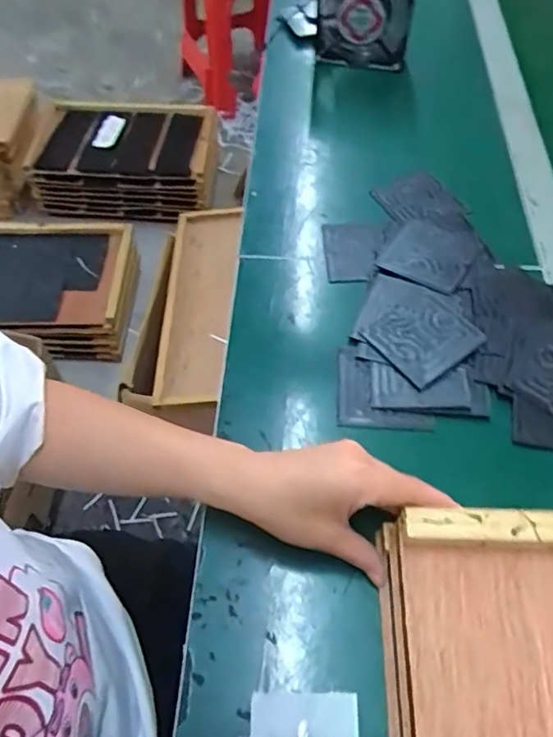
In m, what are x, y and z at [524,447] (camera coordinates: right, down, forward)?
(0.196, 0.063, 0.452)

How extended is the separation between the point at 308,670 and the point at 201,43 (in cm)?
206.8

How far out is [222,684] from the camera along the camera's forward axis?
36.5 centimetres

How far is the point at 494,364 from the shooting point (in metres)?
0.484

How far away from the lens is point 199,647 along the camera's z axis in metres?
0.378

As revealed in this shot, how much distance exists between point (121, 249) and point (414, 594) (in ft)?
3.955

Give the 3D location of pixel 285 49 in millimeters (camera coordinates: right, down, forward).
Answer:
(13, -443, 793)

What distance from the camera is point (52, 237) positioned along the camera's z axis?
54.86 inches

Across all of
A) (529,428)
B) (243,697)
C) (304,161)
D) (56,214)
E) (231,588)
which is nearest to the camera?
(243,697)

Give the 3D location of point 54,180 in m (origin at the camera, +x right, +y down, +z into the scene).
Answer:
(-0.591, -0.501, 1.520)

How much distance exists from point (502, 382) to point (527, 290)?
4.25 inches

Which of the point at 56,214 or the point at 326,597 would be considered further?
the point at 56,214

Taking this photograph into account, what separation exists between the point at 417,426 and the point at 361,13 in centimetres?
54.5

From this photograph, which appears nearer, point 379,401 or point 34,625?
point 34,625

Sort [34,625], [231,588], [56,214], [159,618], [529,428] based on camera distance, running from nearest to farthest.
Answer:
[34,625], [231,588], [529,428], [159,618], [56,214]

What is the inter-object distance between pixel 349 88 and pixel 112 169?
93.1 cm

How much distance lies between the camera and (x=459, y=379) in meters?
0.479

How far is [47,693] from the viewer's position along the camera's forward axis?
0.994ft

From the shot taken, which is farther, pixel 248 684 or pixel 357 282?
pixel 357 282

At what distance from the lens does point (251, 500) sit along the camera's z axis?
376 millimetres

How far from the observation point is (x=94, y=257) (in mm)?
1377

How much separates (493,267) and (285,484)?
32.6 cm

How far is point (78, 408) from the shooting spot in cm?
44.0
